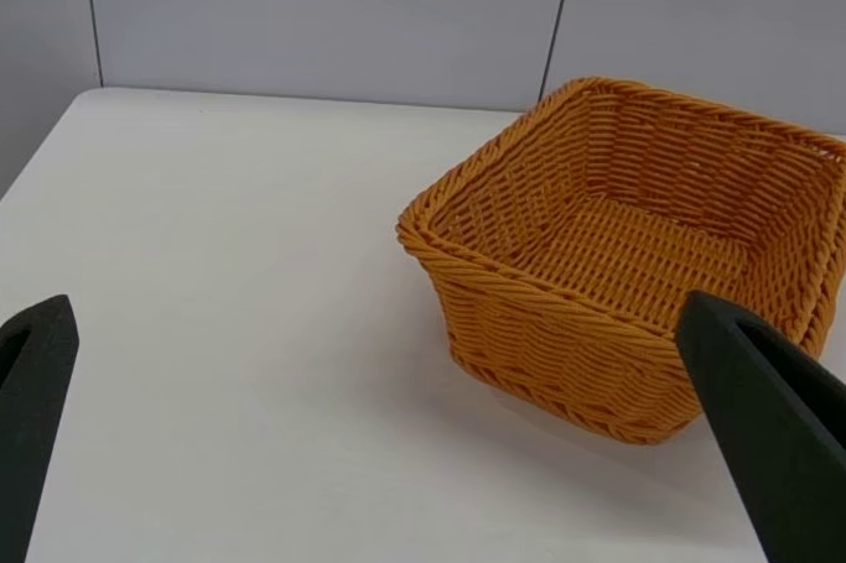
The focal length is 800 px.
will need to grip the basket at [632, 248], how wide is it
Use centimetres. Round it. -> 21cm
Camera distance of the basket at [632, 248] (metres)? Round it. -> 0.55m
